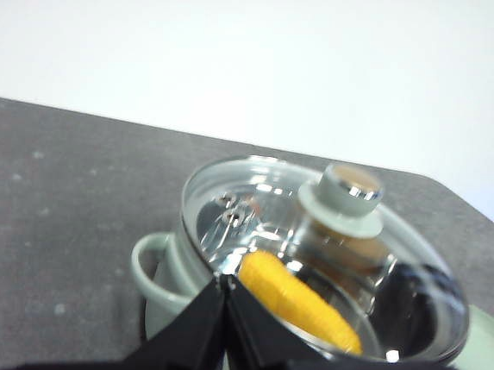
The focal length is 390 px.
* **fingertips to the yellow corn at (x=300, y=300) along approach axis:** 5.9 in.
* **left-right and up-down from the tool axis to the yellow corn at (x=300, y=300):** 2.4 in to the right, 4.2 in down.
